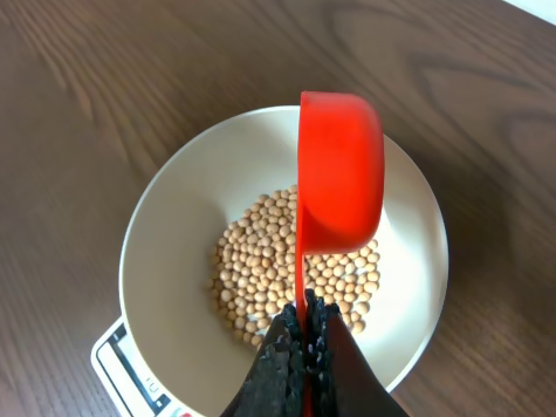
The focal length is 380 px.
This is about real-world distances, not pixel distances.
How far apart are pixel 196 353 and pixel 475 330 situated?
180 millimetres

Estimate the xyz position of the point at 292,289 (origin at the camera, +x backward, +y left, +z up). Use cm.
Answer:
(-23.9, -0.9, -5.1)

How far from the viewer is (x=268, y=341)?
0.280ft

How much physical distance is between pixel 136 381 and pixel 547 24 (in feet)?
1.439

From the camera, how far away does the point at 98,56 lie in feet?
1.396

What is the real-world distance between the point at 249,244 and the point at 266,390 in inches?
7.50

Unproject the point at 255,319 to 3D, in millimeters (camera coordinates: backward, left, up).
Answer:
(-242, 14, -70)

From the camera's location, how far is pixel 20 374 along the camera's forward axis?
30.9cm

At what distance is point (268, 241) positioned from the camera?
0.824 feet

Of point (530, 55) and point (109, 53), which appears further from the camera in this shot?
point (109, 53)

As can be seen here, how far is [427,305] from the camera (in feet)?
0.559

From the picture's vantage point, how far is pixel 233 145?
0.237 m

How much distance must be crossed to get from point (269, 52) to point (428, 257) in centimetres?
27.3

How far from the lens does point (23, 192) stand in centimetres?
37.7

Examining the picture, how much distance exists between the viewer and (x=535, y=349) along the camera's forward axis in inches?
9.24

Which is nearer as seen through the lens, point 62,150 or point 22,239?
point 22,239

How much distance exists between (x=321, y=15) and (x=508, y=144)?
8.54 inches

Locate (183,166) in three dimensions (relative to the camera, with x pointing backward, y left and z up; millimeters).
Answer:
(-230, 56, 25)

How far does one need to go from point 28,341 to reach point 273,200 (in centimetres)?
23.6

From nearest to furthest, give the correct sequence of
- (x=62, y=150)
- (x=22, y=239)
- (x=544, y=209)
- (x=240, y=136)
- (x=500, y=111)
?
(x=240, y=136)
(x=544, y=209)
(x=500, y=111)
(x=22, y=239)
(x=62, y=150)

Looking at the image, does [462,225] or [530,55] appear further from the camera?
[530,55]

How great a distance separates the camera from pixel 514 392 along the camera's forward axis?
9.02 inches

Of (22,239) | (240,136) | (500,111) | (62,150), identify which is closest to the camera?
(240,136)
